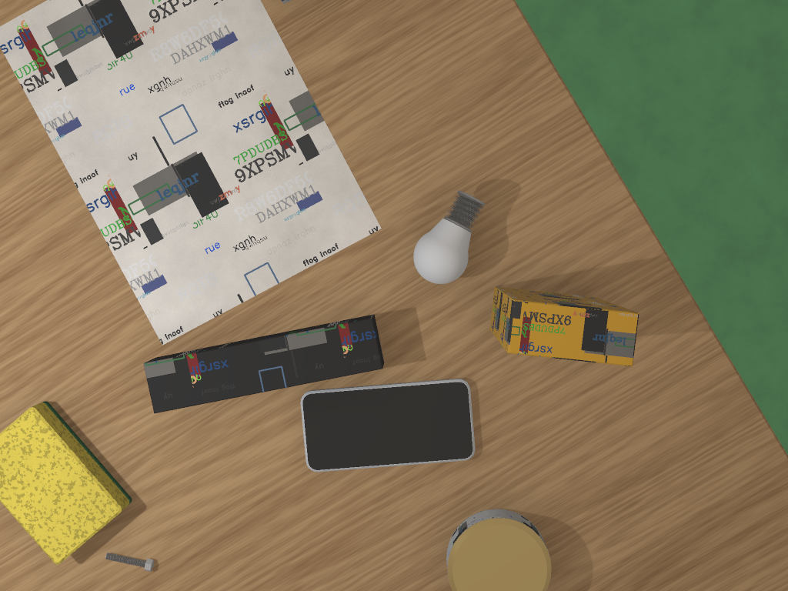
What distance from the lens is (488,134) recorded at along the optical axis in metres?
0.80

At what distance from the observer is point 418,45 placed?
79.6 centimetres

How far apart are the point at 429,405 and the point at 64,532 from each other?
31.9cm

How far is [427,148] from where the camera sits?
2.629 feet

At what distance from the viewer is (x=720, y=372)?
80.7 centimetres

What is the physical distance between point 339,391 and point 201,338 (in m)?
0.13

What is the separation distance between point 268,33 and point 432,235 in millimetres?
218

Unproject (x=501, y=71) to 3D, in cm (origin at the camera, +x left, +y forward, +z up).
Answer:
(-8.8, 79.6, 18.4)

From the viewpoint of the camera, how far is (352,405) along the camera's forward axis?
808 millimetres

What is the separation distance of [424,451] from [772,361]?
0.84m

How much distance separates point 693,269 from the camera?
1.44 metres

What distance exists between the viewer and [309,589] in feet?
2.71

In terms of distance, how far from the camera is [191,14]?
79.9cm

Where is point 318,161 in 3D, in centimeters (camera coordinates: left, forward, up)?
(6.3, 80.4, 11.2)
